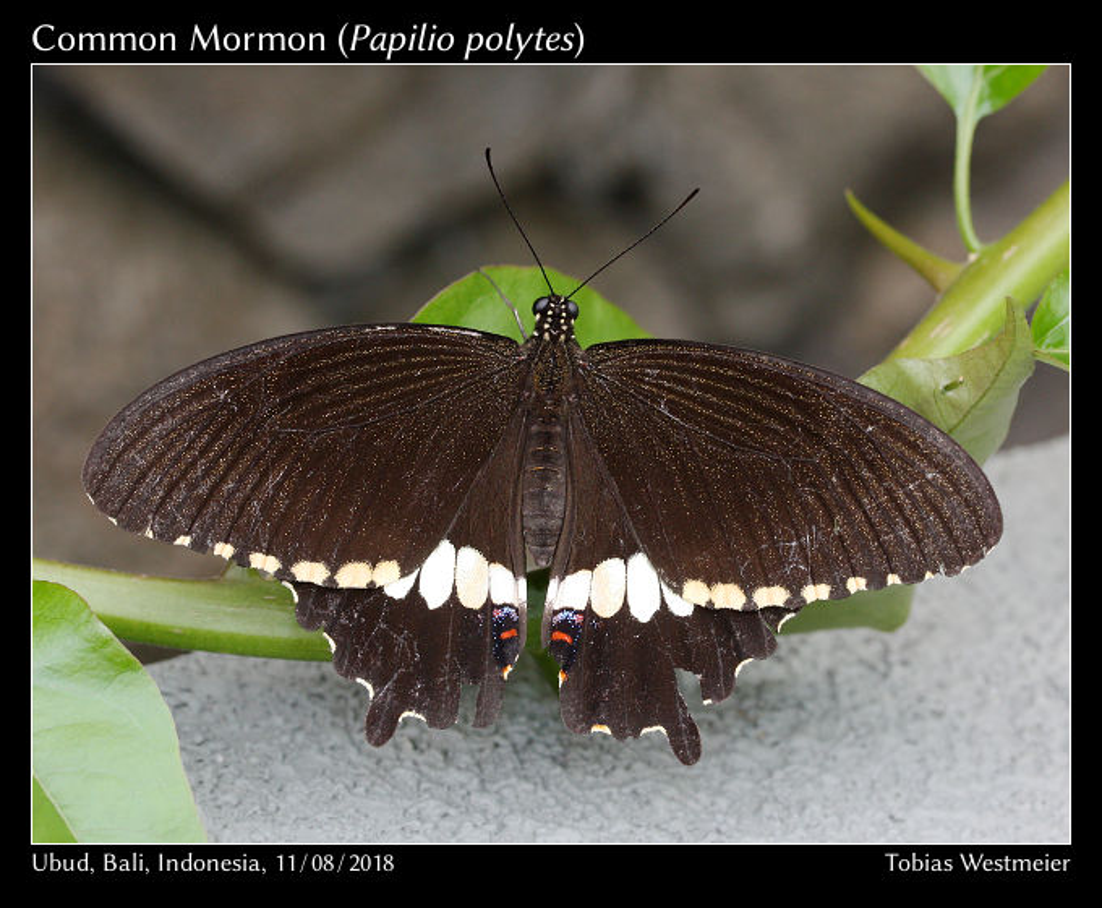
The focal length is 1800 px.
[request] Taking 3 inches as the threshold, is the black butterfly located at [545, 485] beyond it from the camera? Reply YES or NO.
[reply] YES.
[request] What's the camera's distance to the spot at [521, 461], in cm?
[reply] 18.4
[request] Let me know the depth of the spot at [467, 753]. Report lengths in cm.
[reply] 19.5
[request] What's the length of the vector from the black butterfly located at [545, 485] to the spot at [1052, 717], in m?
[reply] 0.068
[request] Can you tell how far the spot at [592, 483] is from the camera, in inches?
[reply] 7.2
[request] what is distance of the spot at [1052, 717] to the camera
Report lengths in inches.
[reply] 8.1
